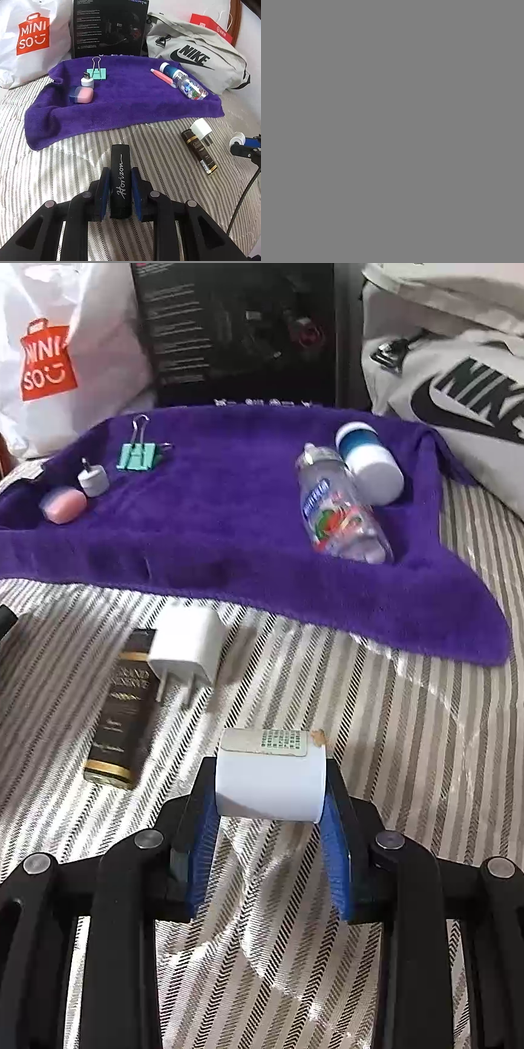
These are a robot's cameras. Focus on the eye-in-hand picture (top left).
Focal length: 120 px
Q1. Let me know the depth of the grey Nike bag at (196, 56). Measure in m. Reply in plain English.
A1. From where the picture was taken, the grey Nike bag at (196, 56) is about 0.285 metres away.

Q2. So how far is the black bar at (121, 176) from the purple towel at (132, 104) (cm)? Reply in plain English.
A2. Taking depth into account, the black bar at (121, 176) and the purple towel at (132, 104) are 8.9 centimetres apart.

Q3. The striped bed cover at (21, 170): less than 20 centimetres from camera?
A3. Yes

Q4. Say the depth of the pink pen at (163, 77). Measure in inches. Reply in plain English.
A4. The camera is separated from the pink pen at (163, 77) by 11.1 inches.

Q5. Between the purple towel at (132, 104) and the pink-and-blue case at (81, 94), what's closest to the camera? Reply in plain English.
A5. Comparing how far the purple towel at (132, 104) and the pink-and-blue case at (81, 94) are from the camera, the nearer is the purple towel.

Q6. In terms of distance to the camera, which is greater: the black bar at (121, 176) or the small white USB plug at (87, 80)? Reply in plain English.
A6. In terms of distance to the camera, between the black bar at (121, 176) and the small white USB plug at (87, 80) the larger belongs to the small white USB plug.

